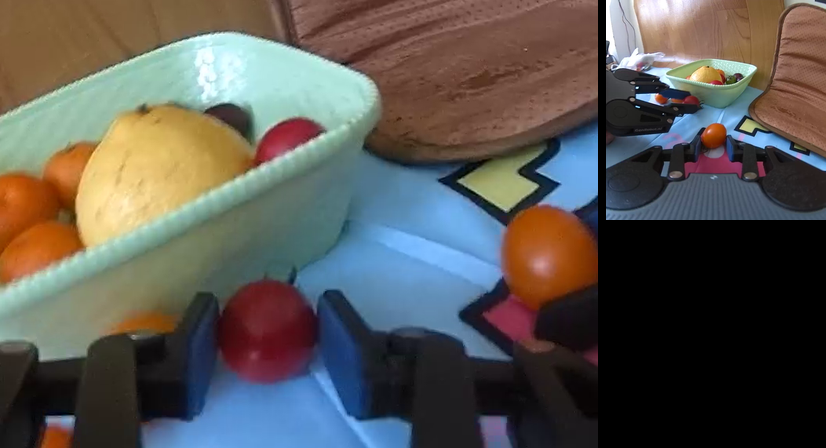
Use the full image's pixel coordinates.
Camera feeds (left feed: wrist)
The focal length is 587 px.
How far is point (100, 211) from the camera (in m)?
0.173
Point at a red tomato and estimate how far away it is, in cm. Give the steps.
Pixel: (266, 331)
Edge pixels: (267, 280), (267, 383)
Apparent size = 383 - 280 = 103 px
Actual size ≈ 2.7 cm
Distance from the camera = focal length × actual size / apparent size = 587 × 2.7 / 103 = 15.4 cm
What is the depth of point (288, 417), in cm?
14.9
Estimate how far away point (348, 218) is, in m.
0.217
